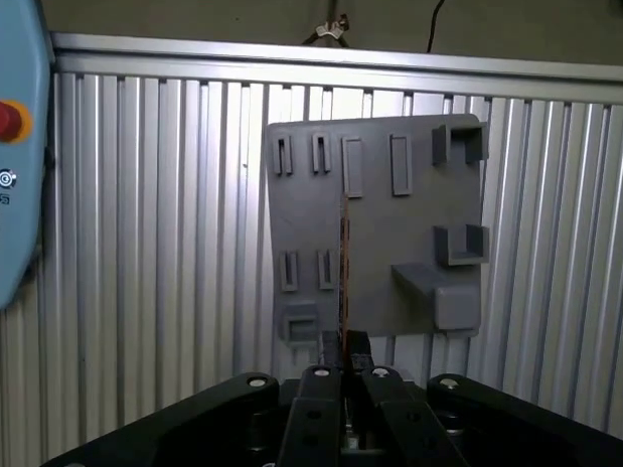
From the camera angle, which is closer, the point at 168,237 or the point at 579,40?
the point at 168,237

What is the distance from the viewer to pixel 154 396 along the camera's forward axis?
40.5 centimetres

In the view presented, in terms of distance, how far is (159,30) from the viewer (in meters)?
1.101

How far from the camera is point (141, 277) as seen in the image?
397mm

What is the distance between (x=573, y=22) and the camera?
3.673 feet

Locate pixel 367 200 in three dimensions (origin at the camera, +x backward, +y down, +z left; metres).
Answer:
(-0.386, -0.032, -0.055)

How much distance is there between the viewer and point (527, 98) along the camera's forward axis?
1.280 feet

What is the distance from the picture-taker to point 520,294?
1.331ft

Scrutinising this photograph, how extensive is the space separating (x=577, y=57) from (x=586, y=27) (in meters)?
0.085

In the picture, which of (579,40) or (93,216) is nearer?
(93,216)

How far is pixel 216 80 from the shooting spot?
1.254 ft

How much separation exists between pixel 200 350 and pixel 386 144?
0.277 m

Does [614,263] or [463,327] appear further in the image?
[614,263]

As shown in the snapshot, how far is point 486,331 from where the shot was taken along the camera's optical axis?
1.341ft

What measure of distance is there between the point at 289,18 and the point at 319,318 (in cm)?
98.3

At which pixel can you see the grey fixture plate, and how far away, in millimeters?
(391, 206), 388 millimeters

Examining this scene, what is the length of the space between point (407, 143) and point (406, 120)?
2.6 centimetres

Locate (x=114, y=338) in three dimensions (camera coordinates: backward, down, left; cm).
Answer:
(-39.9, 10.7, 20.0)
